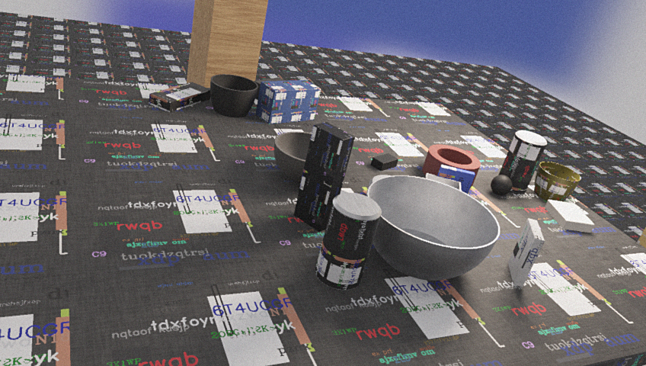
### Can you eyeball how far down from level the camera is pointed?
27°

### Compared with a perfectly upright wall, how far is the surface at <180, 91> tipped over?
90°

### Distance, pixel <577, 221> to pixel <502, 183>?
15.8 centimetres

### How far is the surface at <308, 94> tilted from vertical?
0°

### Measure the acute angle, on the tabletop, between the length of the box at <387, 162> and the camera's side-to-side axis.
45°

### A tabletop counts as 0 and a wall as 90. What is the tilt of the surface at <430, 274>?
55°

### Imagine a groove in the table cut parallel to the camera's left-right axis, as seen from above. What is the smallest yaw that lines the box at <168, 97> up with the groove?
64°

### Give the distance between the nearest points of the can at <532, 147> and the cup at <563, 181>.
1.0 centimetres

